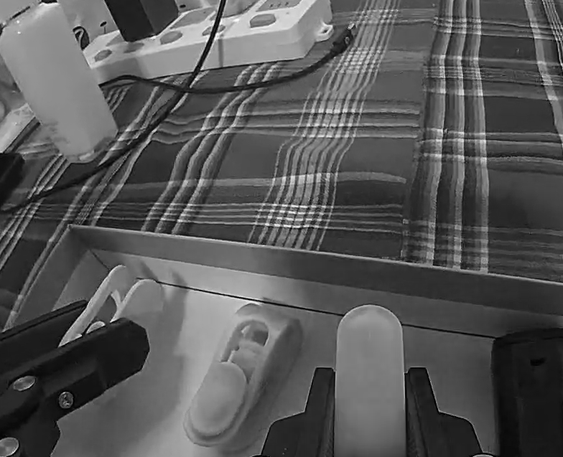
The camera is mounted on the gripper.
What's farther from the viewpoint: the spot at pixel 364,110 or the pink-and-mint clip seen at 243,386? spot at pixel 364,110
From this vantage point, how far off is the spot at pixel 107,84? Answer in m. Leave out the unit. 0.351
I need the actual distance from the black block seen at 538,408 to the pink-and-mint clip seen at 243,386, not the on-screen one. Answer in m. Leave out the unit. 0.081
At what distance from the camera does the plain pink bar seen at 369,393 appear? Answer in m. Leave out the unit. 0.100
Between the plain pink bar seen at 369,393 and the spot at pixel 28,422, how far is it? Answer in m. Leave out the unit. 0.086
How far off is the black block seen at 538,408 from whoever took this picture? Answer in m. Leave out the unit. 0.091
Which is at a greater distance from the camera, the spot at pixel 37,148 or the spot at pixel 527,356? spot at pixel 37,148
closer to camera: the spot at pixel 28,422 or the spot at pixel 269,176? spot at pixel 28,422
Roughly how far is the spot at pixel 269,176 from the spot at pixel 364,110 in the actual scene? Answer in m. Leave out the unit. 0.063
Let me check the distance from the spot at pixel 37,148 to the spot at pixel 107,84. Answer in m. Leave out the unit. 0.081
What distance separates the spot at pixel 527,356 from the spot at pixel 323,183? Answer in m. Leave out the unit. 0.116
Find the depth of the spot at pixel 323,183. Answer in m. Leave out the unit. 0.192
